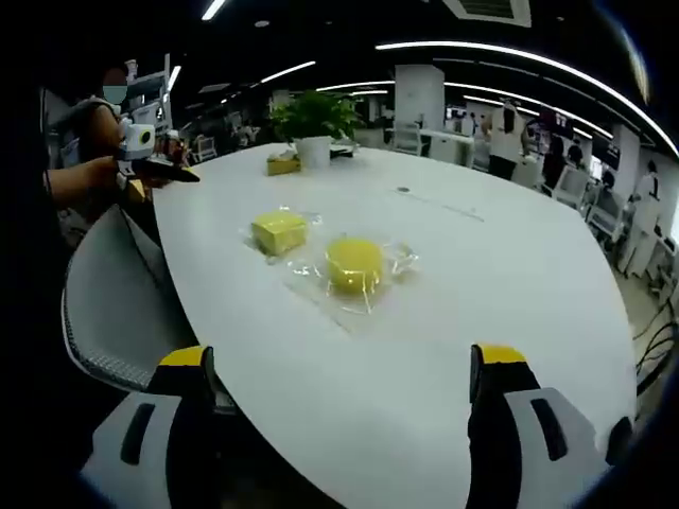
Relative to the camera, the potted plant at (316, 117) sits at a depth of 73 centimetres.
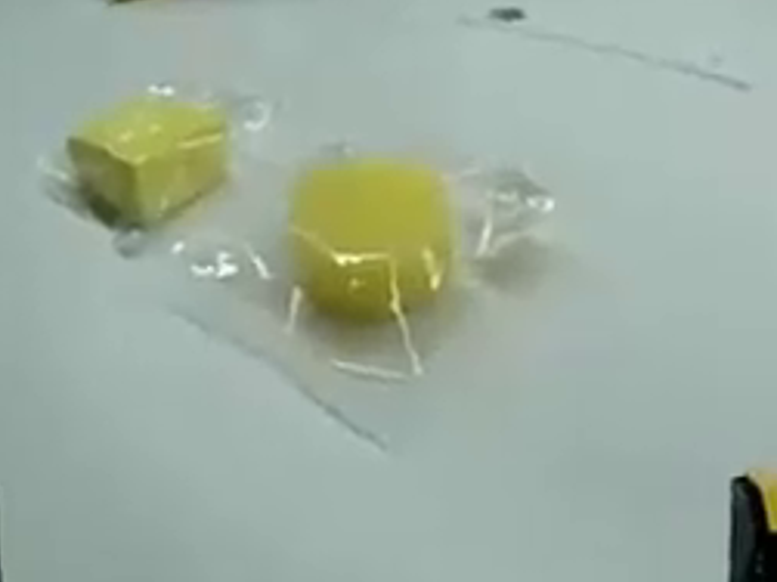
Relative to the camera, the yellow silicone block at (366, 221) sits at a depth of 28 centimetres.
